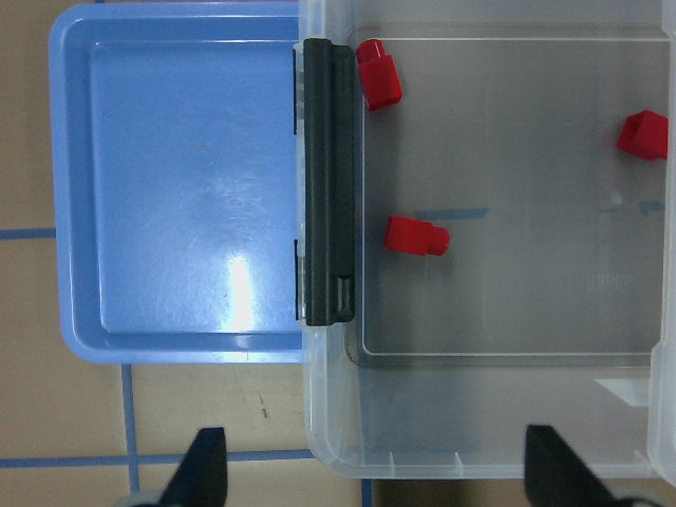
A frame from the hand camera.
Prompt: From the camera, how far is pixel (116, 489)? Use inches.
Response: 19.9

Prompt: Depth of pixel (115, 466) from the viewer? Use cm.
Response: 50.4

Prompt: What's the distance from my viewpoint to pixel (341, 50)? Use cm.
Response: 31.2

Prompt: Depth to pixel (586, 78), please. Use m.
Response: 0.471

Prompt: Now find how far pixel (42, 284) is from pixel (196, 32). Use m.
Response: 0.293

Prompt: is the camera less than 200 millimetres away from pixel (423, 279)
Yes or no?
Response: no

